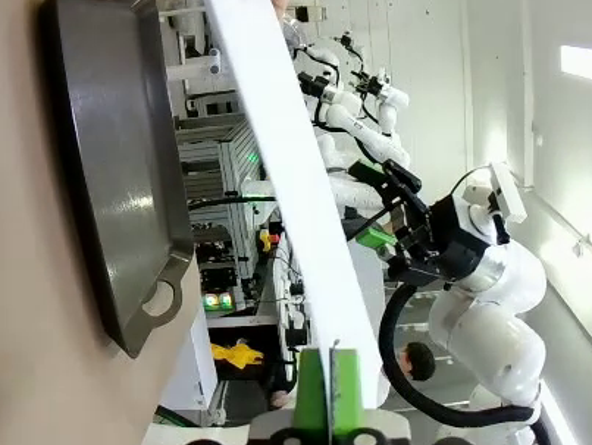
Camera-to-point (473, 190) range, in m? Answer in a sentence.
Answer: Point (473, 190) has a depth from the camera of 0.59 m.
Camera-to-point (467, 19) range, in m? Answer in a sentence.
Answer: Point (467, 19) has a depth from the camera of 4.54 m.
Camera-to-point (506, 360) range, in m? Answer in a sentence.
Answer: Point (506, 360) has a depth from the camera of 0.59 m.
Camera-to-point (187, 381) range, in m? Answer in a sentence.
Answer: Point (187, 381) has a depth from the camera of 2.09 m.
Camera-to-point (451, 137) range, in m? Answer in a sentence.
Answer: Point (451, 137) has a depth from the camera of 4.89 m.
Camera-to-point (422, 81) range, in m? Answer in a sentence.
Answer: Point (422, 81) has a depth from the camera of 4.76 m.
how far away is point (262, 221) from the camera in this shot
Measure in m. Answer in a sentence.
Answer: In camera coordinates, point (262, 221) has a depth of 2.29 m.
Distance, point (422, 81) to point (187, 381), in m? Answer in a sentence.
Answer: Taking depth into account, point (422, 81) and point (187, 381) are 3.69 m apart.
